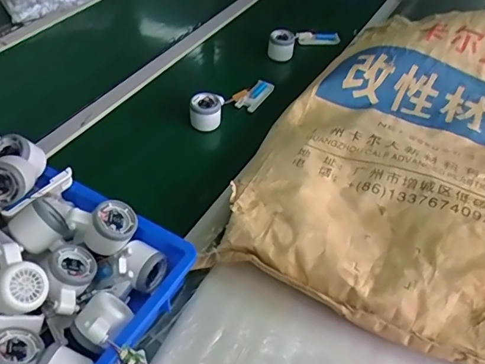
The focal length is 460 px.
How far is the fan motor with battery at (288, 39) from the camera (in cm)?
110.8
